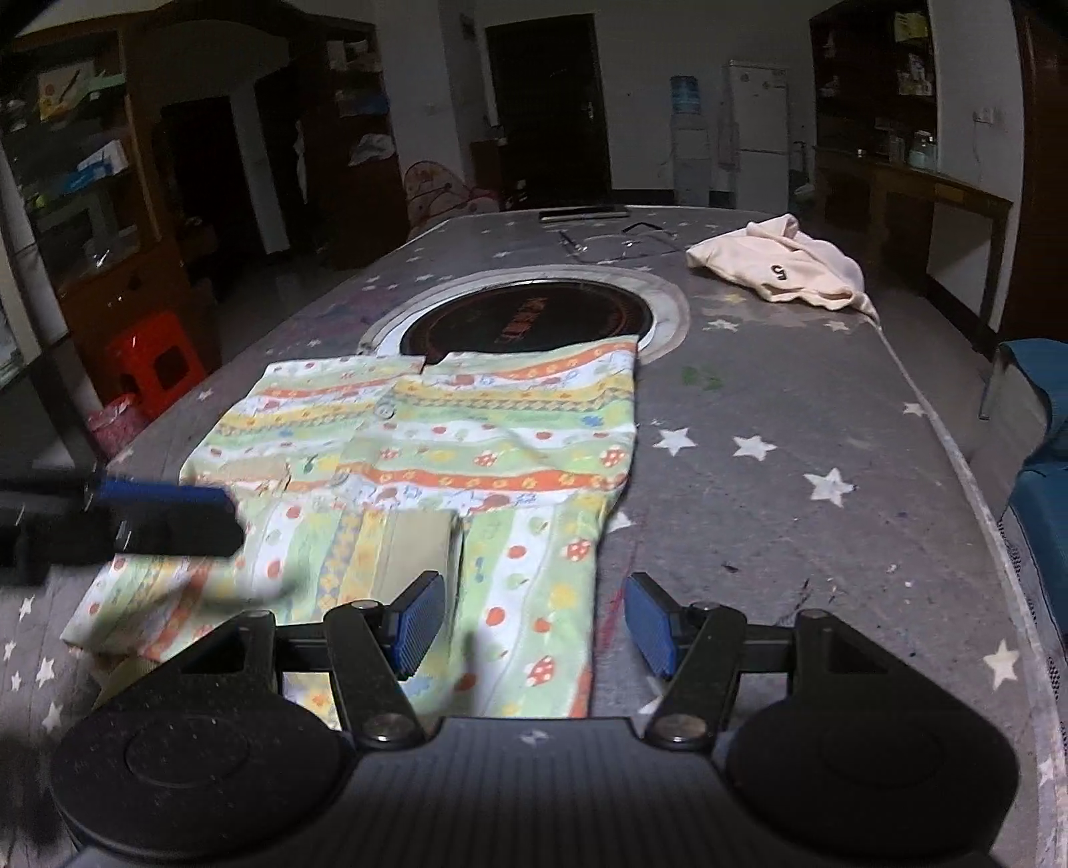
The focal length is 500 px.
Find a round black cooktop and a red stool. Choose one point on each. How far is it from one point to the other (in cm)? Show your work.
Round black cooktop: at (532, 314), depth ≈ 46.5 cm
Red stool: at (153, 356), depth ≈ 150.6 cm
Gap across the image ≈ 152.5 cm
Depth gap = 150.6 − 46.5 = 104.1 cm
Total distance = √(gap across the image² + depth gap²) = √(152.5² + 104.1²) = 184.6 cm
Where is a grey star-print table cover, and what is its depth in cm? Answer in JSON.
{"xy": [795, 477], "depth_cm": 24.1}
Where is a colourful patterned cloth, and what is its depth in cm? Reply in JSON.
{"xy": [517, 444], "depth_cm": 28.1}
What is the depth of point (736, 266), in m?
0.46
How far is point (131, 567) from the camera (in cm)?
21.3
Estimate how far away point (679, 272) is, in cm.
51.9
